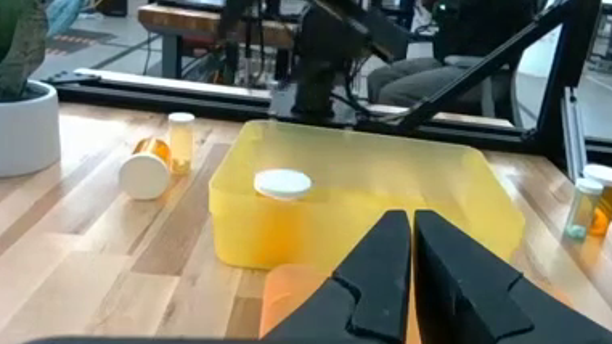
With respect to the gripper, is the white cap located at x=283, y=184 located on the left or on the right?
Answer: Left, that's it.
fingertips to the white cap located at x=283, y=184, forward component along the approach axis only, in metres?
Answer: About 0.290 m, forward only.
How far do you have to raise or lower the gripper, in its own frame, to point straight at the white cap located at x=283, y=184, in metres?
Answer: Move the gripper 0.118 m down.
